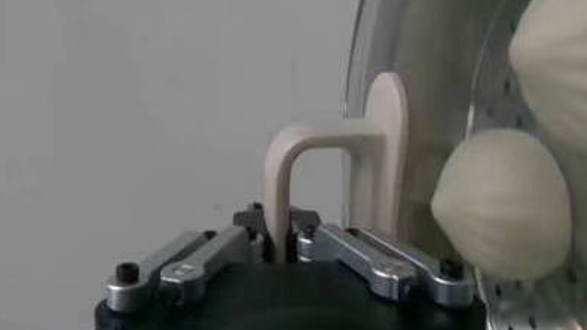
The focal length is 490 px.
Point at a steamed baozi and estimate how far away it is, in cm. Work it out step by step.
Position in the image: (500, 199)
Edges: (461, 143), (552, 268)
Apparent size = √((552 - 461)² + (268 - 143)²) = 155 px
Actual size ≈ 7.6 cm
Depth = focal length · actual size / apparent size = 490 · 7.6 / 155 = 24.0 cm
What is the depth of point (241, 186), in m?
0.527
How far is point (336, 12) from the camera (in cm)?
51.0
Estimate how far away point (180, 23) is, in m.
0.506
